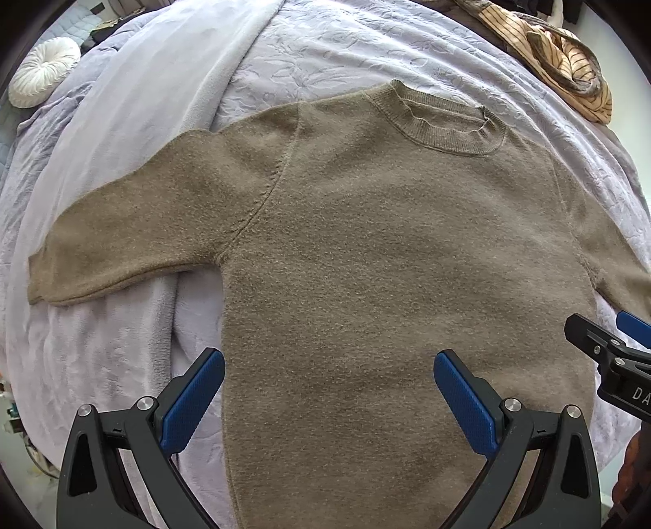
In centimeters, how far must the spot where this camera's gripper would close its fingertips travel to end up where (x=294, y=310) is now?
5.0

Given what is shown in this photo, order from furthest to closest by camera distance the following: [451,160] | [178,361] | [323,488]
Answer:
[451,160]
[178,361]
[323,488]

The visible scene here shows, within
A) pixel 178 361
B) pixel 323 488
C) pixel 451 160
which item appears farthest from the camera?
pixel 451 160

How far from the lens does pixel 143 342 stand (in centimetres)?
16.5

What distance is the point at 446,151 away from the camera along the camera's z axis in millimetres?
203

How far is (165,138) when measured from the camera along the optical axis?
0.206 m

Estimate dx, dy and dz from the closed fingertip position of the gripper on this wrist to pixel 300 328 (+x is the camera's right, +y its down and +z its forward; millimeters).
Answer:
(-18, 2, 40)

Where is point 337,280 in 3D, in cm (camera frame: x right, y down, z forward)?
(0.8, 0.4, 18.0)

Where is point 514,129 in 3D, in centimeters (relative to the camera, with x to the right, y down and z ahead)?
(23.9, -18.6, 21.1)

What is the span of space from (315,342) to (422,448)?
119 millimetres

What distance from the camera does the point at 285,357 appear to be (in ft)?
0.547

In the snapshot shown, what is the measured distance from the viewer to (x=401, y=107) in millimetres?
204

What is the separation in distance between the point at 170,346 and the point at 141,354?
3.3 cm

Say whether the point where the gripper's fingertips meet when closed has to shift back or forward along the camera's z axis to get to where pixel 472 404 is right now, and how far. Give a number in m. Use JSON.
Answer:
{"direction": "back", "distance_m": 0.061}

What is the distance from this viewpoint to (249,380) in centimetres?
16.2

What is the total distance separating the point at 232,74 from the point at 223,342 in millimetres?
315

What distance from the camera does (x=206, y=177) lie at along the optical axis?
194 mm

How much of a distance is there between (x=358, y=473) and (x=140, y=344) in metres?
0.204

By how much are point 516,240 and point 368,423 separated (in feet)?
0.683

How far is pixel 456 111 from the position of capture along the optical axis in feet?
0.696

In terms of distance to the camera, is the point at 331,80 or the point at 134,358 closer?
the point at 134,358

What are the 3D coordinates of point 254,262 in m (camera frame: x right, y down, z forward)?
(-0.054, -0.010, 0.181)

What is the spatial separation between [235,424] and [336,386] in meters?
0.080

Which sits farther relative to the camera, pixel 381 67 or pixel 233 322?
pixel 381 67

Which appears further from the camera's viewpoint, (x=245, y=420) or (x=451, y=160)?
(x=451, y=160)

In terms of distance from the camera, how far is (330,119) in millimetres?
210

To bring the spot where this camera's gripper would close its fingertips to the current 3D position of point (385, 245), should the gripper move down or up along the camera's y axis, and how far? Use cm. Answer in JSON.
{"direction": "up", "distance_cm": 5.7}
